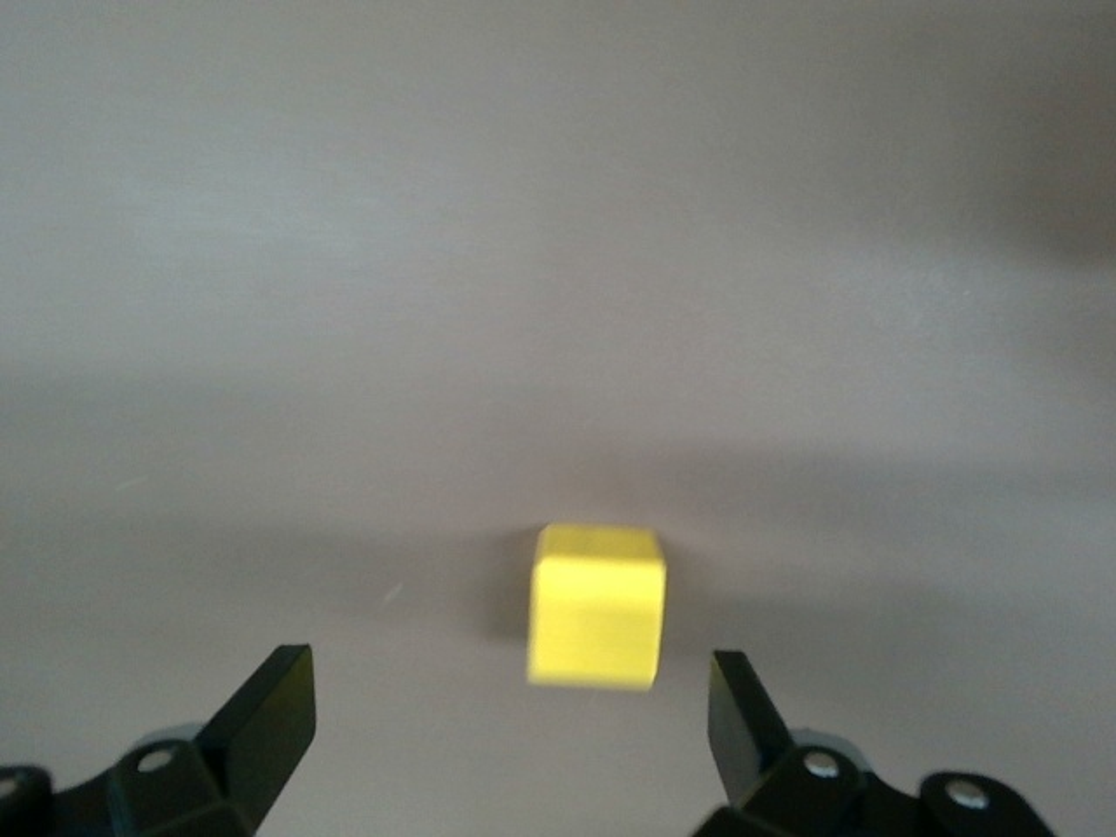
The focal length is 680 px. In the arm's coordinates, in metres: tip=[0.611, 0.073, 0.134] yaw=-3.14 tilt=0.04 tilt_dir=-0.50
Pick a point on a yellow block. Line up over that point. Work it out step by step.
Yellow block: pixel (597, 604)
Spot straight below the gripper: (542, 548)
Error right in the picture ≈ 0.021 m
Error up in the picture ≈ -0.019 m
Picture right, in the arm's axes = (cos(yaw), sin(yaw)) = (cos(-3.14), sin(-3.14)) = (-1.000, -0.002)
Picture up, in the arm's axes = (-sin(yaw), cos(yaw)) = (0.002, -1.000)
Move = error right * picture right + error up * picture up = 0.021 * (-1.000, -0.002) + (-0.019) * (0.002, -1.000) = (-0.021, 0.019) m
Target = tip + move = (0.611, 0.073) + (-0.021, 0.019) = (0.590, 0.092) m
Length of the move = sqrt((-0.021)^2 + 0.019^2) = 0.028 m
Already lined up (within 0.02 m)? 0.028 >= 0.02, so no
